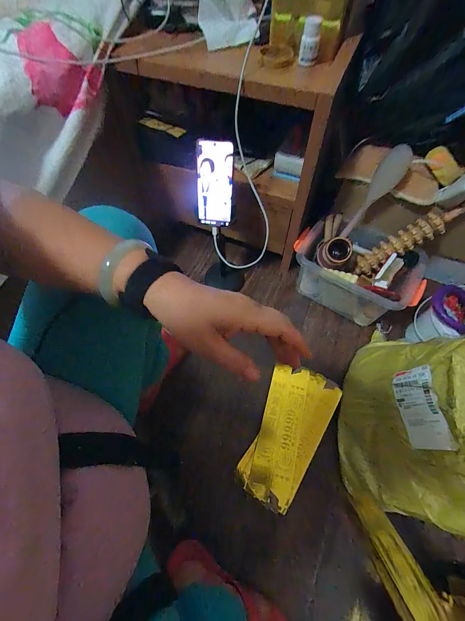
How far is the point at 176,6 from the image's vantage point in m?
0.515

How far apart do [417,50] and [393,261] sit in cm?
36.5

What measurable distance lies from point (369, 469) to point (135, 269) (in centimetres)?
54.3

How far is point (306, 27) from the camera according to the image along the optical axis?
423mm

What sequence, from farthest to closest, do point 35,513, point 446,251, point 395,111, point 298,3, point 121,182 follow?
1. point 121,182
2. point 446,251
3. point 395,111
4. point 298,3
5. point 35,513

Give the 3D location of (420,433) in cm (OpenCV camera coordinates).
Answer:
(30.3, 19.8, 42.6)

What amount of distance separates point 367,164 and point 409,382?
1.666 feet

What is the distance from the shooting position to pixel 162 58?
490mm

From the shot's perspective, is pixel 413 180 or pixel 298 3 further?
pixel 413 180

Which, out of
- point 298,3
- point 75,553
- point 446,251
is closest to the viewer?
point 75,553

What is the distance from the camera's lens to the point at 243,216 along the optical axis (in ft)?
2.279

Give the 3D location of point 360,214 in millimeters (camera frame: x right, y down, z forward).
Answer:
(308, -231, 636)

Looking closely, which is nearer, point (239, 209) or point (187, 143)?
point (187, 143)

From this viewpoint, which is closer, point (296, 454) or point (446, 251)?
point (296, 454)

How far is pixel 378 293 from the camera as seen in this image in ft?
1.909

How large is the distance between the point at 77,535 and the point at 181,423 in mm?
410

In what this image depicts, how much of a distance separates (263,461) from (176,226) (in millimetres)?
696

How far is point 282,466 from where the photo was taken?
0.532 metres

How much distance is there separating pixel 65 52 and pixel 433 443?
88.7cm

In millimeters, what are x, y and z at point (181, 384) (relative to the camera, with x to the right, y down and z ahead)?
(-124, 178, 638)

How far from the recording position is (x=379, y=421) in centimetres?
49.3

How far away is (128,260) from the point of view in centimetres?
24.7

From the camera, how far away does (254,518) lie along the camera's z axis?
531 millimetres
